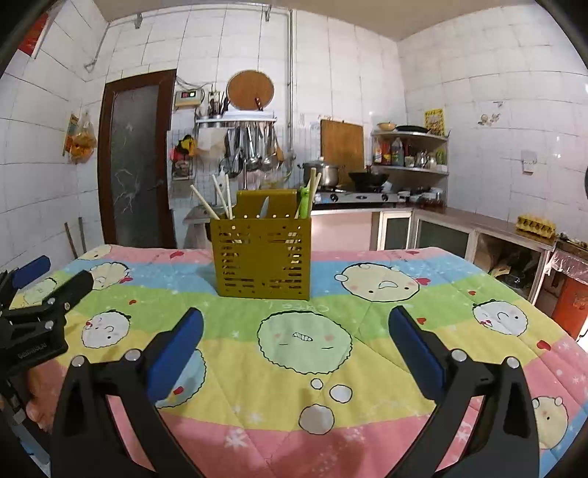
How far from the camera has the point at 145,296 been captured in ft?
1.062

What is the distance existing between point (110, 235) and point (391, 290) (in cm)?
193.8

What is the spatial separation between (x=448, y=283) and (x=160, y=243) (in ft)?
5.914

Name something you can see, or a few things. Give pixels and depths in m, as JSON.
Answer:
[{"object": "knife", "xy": [265, 208], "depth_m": 0.363}, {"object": "frog-headed utensil", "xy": [304, 202], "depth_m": 0.370}, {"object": "gas stove", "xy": [357, 197], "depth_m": 1.415}, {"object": "utensil holder", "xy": [263, 257], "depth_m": 0.336}]

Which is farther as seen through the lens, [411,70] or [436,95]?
[411,70]

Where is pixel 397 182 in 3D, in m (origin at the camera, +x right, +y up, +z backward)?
(1.034, 0.594, -2.061)

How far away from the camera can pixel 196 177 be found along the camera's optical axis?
150.6 cm

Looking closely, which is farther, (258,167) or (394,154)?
(394,154)

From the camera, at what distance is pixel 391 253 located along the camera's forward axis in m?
0.504

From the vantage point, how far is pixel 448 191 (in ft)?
5.564

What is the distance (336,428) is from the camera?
135mm

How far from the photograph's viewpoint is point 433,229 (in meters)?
1.362

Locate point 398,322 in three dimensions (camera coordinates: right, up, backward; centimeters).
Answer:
(5.0, -3.9, -9.6)

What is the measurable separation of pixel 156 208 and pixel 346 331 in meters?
1.685

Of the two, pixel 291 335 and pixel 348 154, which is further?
pixel 348 154

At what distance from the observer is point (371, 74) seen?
5.700 feet

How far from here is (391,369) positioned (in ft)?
0.632

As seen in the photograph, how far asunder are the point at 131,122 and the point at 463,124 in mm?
2740
